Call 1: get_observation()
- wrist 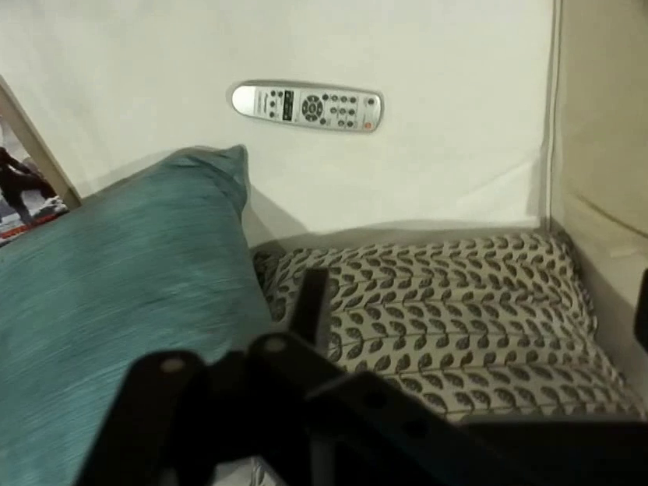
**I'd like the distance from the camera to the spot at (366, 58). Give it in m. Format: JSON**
{"answer_m": 0.631}

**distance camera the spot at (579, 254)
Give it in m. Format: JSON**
{"answer_m": 0.690}

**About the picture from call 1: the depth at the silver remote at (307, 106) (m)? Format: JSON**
{"answer_m": 0.648}

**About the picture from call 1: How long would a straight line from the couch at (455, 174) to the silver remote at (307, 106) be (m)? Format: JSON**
{"answer_m": 0.202}

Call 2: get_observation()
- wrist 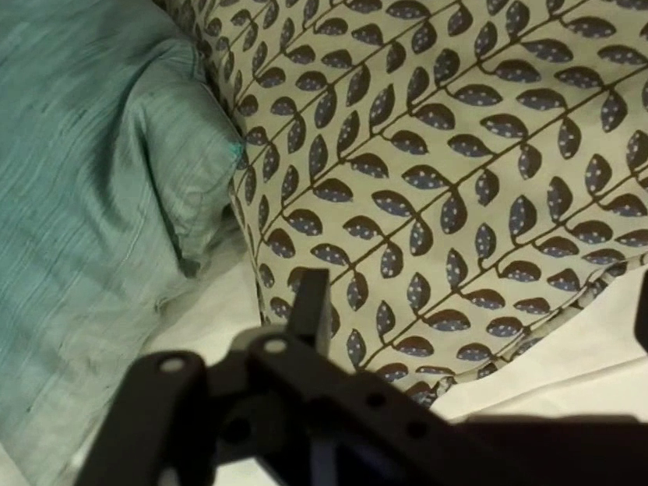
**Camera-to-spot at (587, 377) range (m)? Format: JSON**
{"answer_m": 0.404}

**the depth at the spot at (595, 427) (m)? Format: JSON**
{"answer_m": 0.092}

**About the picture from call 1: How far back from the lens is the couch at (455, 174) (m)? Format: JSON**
{"answer_m": 0.700}

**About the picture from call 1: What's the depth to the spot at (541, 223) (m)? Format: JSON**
{"answer_m": 0.734}

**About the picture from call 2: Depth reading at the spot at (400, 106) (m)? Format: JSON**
{"answer_m": 0.280}

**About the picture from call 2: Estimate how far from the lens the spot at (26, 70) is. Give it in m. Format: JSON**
{"answer_m": 0.378}

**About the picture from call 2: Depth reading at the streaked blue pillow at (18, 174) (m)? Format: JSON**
{"answer_m": 0.384}

